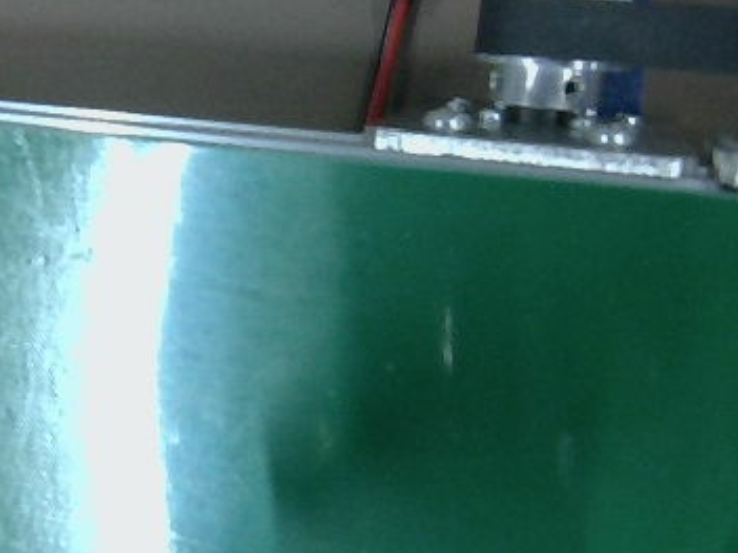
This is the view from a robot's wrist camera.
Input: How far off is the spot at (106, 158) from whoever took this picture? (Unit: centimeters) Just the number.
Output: 16
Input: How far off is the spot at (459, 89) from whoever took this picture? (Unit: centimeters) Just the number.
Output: 21
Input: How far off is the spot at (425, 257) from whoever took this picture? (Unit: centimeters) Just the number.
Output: 16
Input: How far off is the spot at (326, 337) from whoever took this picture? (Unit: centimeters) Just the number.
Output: 16
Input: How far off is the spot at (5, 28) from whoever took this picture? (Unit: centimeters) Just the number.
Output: 23
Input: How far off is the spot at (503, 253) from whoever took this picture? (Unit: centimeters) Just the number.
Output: 15
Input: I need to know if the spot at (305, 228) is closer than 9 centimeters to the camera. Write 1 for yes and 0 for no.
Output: 0
